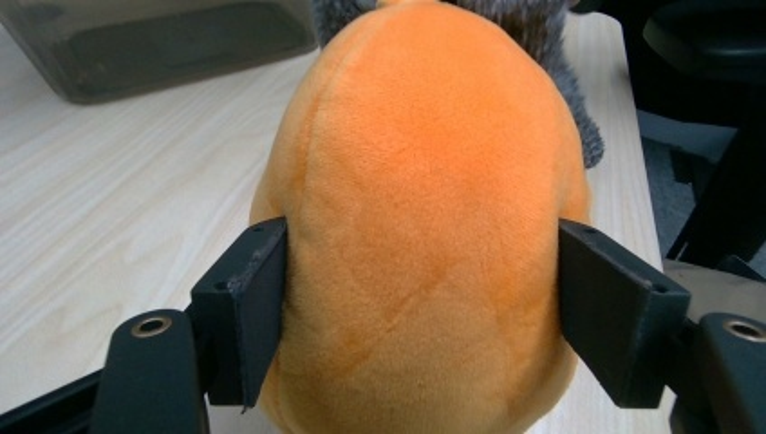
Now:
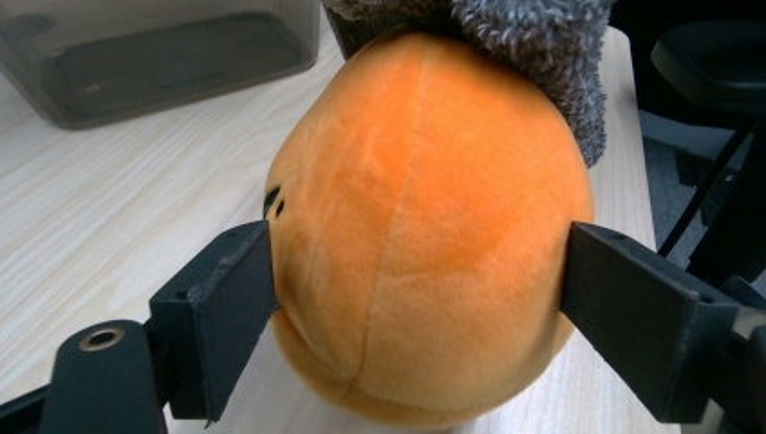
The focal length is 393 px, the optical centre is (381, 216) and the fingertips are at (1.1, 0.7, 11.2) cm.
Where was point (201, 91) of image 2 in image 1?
[208, 70]
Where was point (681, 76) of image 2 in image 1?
[671, 48]
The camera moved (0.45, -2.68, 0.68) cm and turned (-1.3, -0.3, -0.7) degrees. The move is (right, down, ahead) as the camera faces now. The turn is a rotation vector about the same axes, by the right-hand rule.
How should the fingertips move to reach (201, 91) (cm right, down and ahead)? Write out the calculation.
Match in image 1: (208, 70)
Lens distortion: small
Corrected for the turn = (208, 70) rotated by (1.3, 0.3, 0.7) degrees = (211, 58)
Disparity in y = 58 - 91 = -33 px
Pixels from centre = 58 - 216 = -158 px
Depth = (focal length * move down - pixels from centre * move ahead) / disparity = (393 * (-2.68) - (-158) * 0.68) / (-33) = (-1053.24 - (-107.44)) / (-33) = -945.8 / (-33) = 28.7 cm
Right of the camera = (x - centre x) * depth / focal length = (201 - 381) * 28.7 / 393 = -13.1 cm
Down from the camera = (y - centre y) * depth / focal length = (91 - 216) * 28.7 / 393 = -9.1 cm
Offset = (right, down, depth) - fingertips = (-13.1, -9.1, 28.7) - (1.1, 0.7, 11.2) = (-14.2, -9.8, 17.5) cm
Between the fingers? no
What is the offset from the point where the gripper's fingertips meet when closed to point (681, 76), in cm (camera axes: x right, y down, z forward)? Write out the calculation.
Match in image 1: (671, 48)
Lens distortion: small
Corrected for the turn = (671, 48) rotated by (1.3, 0.3, 0.7) degrees = (679, 40)
Disparity in y = 40 - 76 = -36 px
Pixels from centre = 40 - 216 = -176 px
Depth = (focal length * move down - pixels from centre * move ahead) / disparity = (393 * (-2.68) - (-176) * 0.68) / (-36) = (-1053.24 - (-119.68)) / (-36) = -933.56 / (-36) = 25.9 cm
Right of the camera: about 20.1 cm
Down from the camera: about -9.3 cm
Offset = (right, down, depth) - fingertips = (20.1, -9.3, 25.9) - (1.1, 0.7, 11.2) = (19.0, -10.0, 14.7) cm
Between the fingers? no
